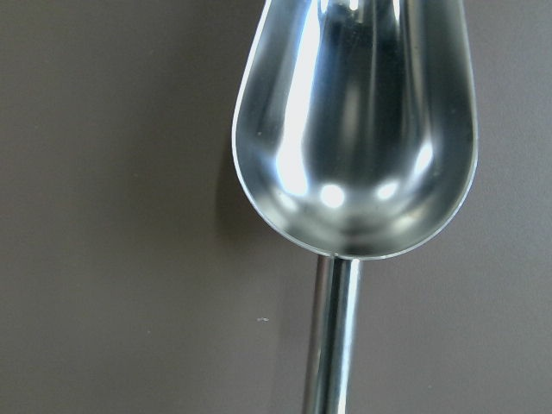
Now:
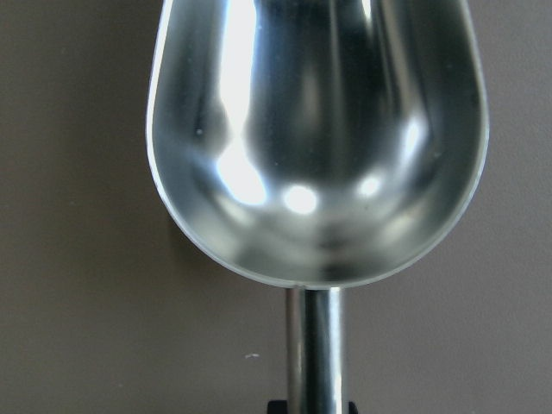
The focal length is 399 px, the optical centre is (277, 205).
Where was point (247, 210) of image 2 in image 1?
[292, 198]
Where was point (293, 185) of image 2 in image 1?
[328, 184]
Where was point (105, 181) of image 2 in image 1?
[167, 161]
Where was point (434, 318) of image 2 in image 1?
[410, 307]
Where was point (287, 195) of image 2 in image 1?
[323, 191]
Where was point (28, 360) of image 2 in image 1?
[73, 301]
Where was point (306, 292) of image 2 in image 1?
[335, 261]
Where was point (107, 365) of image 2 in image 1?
[141, 313]
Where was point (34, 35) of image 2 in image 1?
[130, 36]
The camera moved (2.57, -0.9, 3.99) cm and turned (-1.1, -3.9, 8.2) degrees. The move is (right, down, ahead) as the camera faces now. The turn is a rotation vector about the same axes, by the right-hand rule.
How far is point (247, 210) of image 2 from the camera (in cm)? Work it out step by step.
Match in image 1: (292, 198)
Lens distortion: small
Corrected for the turn = (292, 198) rotated by (1.1, 3.9, -8.2) degrees = (318, 186)
Disparity in x = 318 - 247 = 71 px
Pixels from centre = 318 - 277 = 41 px
Depth = (focal length * move right - pixels from centre * move ahead) / disparity = (399 * 2.57 - 41 * 3.99) / 71 = (1025.43 - 163.59) / 71 = 861.84 / 71 = 12.1 cm
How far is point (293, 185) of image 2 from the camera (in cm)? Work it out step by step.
Match in image 1: (328, 184)
Lens distortion: small
Corrected for the turn = (328, 184) rotated by (1.1, 3.9, -8.2) degrees = (352, 167)
Disparity in x = 352 - 293 = 59 px
Pixels from centre = 352 - 277 = 75 px
Depth = (focal length * move right - pixels from centre * move ahead) / disparity = (399 * 2.57 - 75 * 3.99) / 59 = (1025.43 - 299.25) / 59 = 726.18 / 59 = 12.3 cm
